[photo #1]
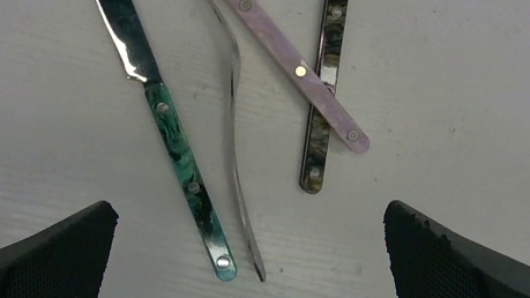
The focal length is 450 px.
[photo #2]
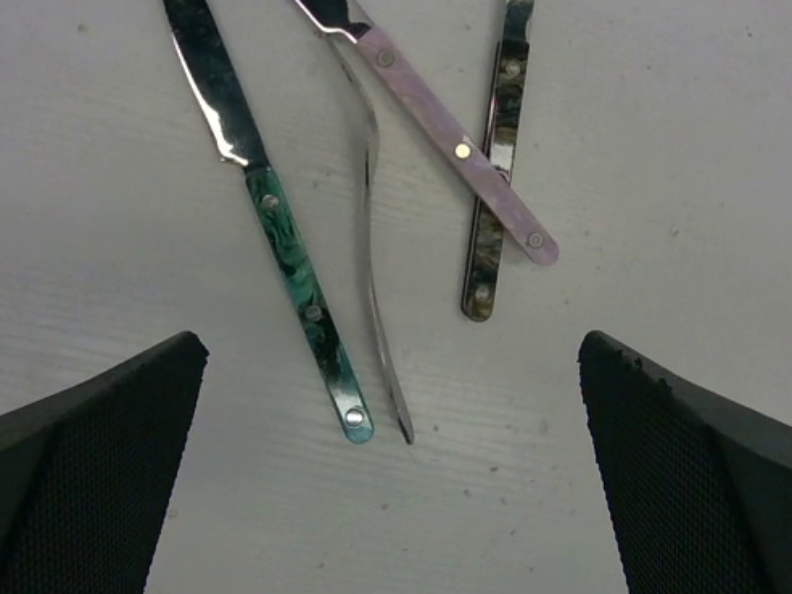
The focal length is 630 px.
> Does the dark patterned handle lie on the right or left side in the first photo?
left
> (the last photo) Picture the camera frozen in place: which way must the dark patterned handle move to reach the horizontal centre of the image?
right
